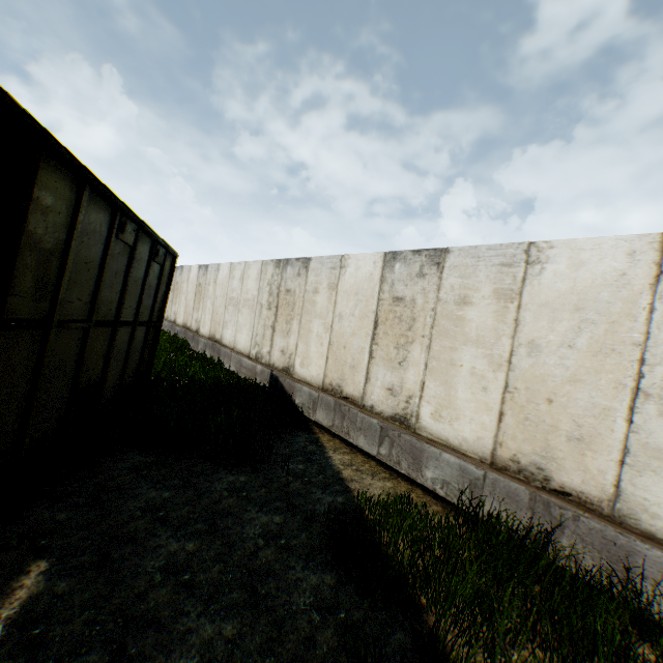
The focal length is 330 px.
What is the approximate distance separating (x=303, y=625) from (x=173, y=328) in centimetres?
1625

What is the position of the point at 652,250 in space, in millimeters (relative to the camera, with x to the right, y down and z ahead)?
(3213, -815, 3322)

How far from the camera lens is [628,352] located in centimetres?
339

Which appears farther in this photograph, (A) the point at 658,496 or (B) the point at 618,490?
(B) the point at 618,490

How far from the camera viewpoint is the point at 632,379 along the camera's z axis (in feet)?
11.0

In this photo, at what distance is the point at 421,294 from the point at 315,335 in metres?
2.89

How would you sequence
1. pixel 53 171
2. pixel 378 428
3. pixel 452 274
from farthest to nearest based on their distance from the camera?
pixel 378 428 > pixel 452 274 > pixel 53 171

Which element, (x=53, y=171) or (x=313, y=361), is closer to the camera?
(x=53, y=171)

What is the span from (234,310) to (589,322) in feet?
31.8

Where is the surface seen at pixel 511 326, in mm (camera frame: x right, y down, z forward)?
(2328, -60, 4293)

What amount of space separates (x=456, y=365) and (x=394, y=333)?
128cm

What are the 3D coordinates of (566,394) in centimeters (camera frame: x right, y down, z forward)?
(267, 71, 377)

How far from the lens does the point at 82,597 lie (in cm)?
262

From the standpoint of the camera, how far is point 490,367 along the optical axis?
4.45m

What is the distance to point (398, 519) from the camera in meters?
3.95

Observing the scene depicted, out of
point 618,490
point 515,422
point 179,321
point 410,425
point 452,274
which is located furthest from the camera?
point 179,321

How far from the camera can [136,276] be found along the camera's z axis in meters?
5.59

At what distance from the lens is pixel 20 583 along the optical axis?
265 centimetres

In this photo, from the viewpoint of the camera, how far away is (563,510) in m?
3.67

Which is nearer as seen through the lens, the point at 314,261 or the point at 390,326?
the point at 390,326

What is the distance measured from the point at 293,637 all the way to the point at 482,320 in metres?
4.02

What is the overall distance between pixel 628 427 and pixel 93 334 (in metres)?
6.42

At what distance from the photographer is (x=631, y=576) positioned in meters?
3.14
